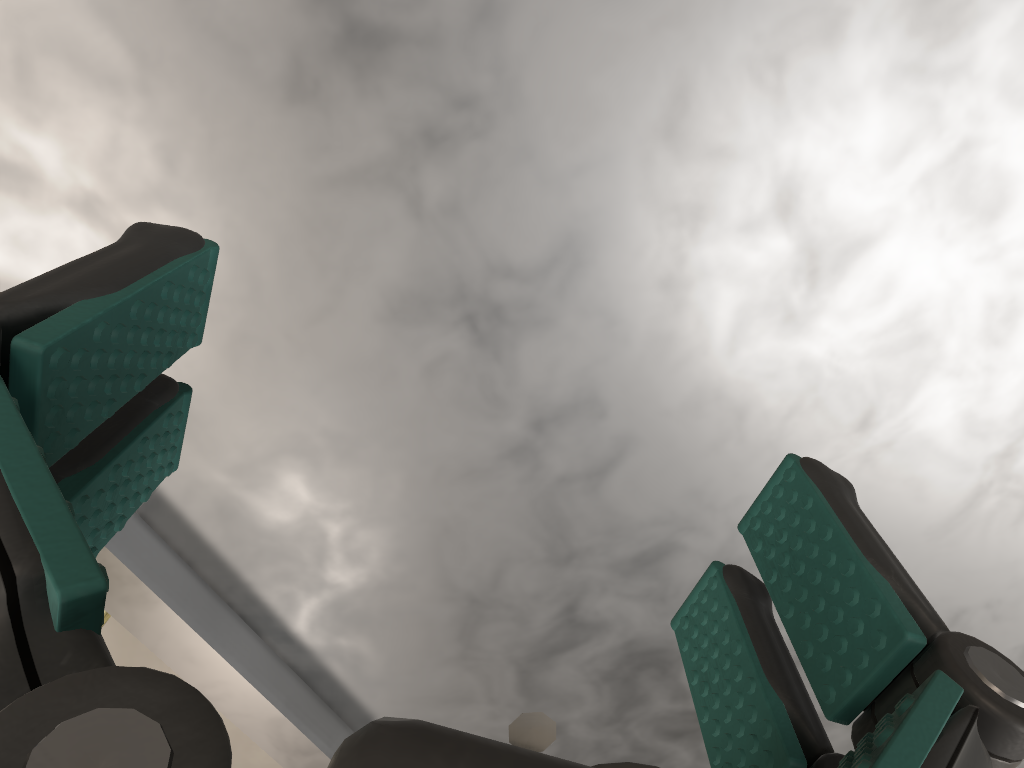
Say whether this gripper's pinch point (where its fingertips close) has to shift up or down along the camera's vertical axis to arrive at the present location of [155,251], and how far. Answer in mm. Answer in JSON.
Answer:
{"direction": "up", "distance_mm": 35}

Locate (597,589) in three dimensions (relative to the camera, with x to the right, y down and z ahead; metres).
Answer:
(0.070, 0.168, 0.545)

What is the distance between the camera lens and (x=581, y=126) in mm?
373

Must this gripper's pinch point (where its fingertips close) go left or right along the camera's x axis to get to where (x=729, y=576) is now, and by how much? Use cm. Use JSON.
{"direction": "right", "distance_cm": 5.3}

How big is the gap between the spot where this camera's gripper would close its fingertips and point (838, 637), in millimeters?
70

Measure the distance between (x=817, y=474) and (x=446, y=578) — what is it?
0.441 meters

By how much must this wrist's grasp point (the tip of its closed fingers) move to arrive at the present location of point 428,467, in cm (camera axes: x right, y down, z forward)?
(-5.3, 4.5, 34.2)

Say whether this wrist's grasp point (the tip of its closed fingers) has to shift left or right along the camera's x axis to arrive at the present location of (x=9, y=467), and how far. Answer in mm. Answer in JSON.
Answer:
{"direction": "left", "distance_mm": 38}

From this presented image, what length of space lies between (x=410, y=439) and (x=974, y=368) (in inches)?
15.57

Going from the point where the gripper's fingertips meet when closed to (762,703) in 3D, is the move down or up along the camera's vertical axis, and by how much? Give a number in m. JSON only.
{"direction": "down", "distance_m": 0.040}

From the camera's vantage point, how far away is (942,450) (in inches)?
19.60

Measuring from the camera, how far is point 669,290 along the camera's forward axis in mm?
423

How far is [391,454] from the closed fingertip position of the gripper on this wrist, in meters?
0.346

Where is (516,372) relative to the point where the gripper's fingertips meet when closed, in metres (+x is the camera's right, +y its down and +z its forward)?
(0.010, -0.023, 0.310)

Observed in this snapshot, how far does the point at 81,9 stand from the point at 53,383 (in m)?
0.352

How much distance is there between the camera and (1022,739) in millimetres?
84

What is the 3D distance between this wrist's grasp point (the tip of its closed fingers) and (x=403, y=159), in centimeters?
28.4

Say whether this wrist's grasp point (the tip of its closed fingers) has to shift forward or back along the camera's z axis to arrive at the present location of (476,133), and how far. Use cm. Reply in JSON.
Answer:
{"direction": "forward", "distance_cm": 23.6}

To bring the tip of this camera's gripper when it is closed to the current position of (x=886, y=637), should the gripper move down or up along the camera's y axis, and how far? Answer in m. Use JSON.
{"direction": "down", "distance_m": 0.021}

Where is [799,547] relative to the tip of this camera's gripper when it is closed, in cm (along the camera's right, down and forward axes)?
(5.8, 1.4, -1.6)
